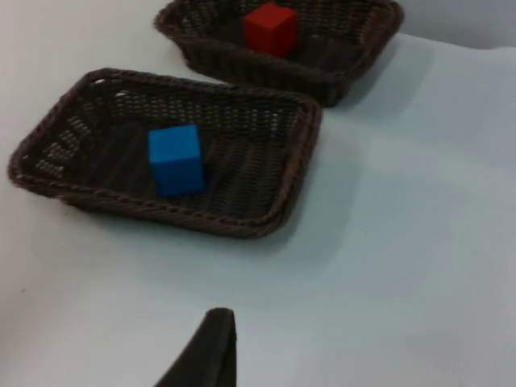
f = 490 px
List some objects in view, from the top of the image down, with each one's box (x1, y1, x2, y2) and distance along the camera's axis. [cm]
brown wicker basket: [155, 0, 404, 106]; 68.6 cm
red cube: [244, 3, 298, 57]; 61.6 cm
brown wicker basket: [8, 69, 321, 238]; 56.7 cm
blue cube: [148, 124, 206, 197]; 47.8 cm

